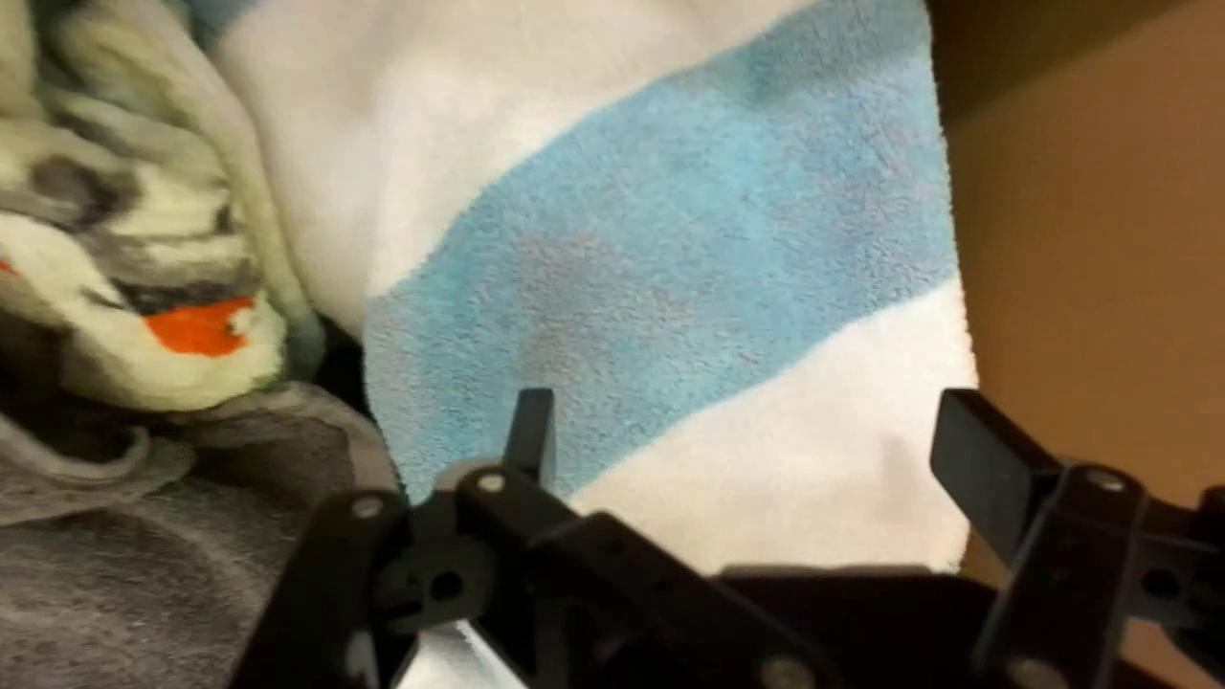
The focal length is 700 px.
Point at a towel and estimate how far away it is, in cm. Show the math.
Pixel: (614, 189)
Edge pixels: (305, 286), (959, 286)
Apparent size = 959 - 305 = 654 px
Actual size ≈ 21.0 cm
Depth = focal length * actual size / apparent size = 700 * 21.0 / 654 = 22.5 cm
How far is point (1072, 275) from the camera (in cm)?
23.1
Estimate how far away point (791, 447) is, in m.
0.220
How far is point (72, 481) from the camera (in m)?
0.181
